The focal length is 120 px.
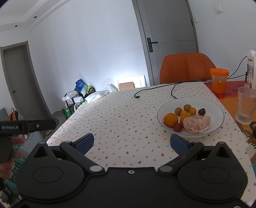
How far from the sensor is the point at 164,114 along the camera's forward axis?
37.1 cm

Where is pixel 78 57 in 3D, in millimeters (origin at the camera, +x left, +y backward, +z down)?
(983, -1936, -889)

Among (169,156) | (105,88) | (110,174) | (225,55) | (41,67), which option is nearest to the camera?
(110,174)

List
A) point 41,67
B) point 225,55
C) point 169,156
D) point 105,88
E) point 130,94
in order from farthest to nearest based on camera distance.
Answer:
1. point 41,67
2. point 105,88
3. point 225,55
4. point 130,94
5. point 169,156

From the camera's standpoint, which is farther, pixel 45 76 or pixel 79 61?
pixel 45 76

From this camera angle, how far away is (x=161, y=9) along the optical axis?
1.360 metres

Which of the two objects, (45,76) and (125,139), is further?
(45,76)

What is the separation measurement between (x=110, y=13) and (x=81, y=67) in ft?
3.666

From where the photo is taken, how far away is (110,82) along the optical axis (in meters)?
2.080

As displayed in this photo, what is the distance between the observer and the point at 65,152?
0.070 meters

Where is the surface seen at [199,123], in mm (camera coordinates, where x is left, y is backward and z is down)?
(-183, -281, 48)

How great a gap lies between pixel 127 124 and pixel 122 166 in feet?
0.570

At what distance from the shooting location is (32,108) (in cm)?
199.6

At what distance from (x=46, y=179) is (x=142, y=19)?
2.002 metres

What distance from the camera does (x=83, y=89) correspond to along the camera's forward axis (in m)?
2.007

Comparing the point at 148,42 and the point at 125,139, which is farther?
the point at 148,42

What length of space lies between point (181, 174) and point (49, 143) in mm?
507

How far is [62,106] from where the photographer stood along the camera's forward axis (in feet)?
8.191

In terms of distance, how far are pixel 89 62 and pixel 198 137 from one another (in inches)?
82.77

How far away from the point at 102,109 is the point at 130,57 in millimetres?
1493

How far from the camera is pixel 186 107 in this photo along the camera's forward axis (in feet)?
1.241

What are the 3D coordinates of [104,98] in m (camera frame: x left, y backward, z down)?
(0.159, -0.700, -0.041)

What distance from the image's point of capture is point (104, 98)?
710 millimetres
